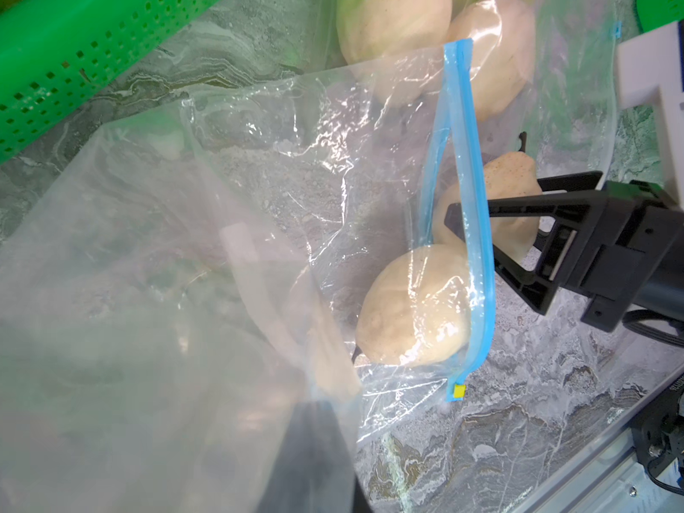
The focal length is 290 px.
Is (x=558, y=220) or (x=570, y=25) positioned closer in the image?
(x=558, y=220)

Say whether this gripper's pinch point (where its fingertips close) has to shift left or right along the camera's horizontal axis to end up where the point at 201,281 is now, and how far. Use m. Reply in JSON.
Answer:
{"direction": "left", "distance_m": 0.085}

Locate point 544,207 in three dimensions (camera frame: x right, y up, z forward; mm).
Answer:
(112, 26, 172)

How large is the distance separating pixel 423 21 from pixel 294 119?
0.095 meters

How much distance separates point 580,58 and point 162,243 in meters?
0.439

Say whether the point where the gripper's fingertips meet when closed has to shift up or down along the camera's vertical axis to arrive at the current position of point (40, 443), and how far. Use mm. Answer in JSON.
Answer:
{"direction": "down", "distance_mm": 54}

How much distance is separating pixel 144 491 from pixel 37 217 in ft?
0.563

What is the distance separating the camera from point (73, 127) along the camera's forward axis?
6.09 inches

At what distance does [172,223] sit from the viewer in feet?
0.581

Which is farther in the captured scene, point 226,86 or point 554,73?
point 554,73

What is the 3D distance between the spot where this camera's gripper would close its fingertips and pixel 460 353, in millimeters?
123

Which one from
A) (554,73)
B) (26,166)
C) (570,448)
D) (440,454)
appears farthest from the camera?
(570,448)

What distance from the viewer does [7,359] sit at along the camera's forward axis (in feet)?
0.477

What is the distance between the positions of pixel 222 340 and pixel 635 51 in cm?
28.1

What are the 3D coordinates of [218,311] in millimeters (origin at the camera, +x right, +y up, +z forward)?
(-85, -35, 190)

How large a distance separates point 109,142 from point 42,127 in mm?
30

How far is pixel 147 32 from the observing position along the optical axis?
138 millimetres

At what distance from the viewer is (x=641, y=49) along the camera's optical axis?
0.161 m

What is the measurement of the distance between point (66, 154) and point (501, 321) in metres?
0.362

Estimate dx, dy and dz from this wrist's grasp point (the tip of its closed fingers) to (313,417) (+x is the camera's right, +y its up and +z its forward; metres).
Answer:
(-0.012, -0.062, 0.117)

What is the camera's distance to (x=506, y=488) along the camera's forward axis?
11.89 inches

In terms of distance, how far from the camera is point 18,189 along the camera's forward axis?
0.145 m

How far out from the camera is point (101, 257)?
16.2 centimetres

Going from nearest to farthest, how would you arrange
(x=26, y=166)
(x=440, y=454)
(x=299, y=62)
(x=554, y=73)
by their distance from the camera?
(x=26, y=166) < (x=299, y=62) < (x=440, y=454) < (x=554, y=73)

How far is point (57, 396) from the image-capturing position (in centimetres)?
15.5

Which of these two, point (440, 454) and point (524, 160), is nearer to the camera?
point (524, 160)

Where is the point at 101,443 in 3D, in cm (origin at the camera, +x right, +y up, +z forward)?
(-14.9, -10.8, 16.5)
